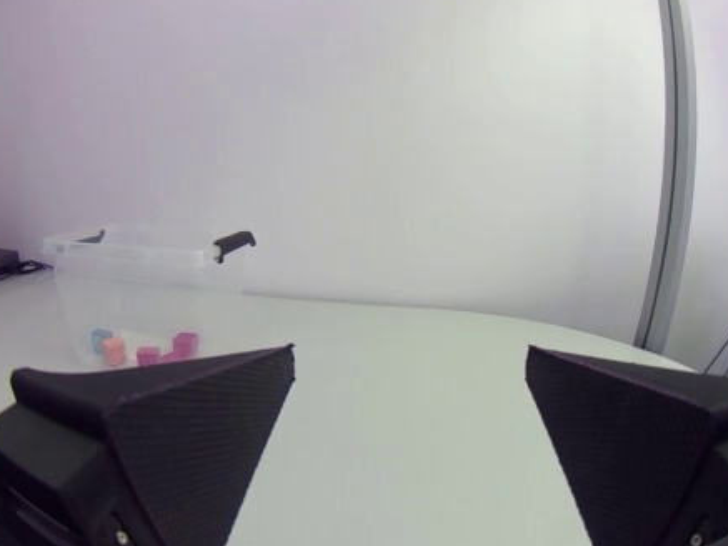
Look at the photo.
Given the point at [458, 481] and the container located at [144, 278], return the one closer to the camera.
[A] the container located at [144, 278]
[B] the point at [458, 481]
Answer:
B
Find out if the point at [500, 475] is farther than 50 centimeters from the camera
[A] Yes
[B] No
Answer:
B
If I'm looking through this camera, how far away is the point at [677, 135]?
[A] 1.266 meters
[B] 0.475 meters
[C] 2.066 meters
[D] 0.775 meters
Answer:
B
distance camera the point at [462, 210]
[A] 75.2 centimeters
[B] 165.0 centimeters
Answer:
A
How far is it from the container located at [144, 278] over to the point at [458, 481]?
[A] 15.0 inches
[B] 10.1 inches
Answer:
A
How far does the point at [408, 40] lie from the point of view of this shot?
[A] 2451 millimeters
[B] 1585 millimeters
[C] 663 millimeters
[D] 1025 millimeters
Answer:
C
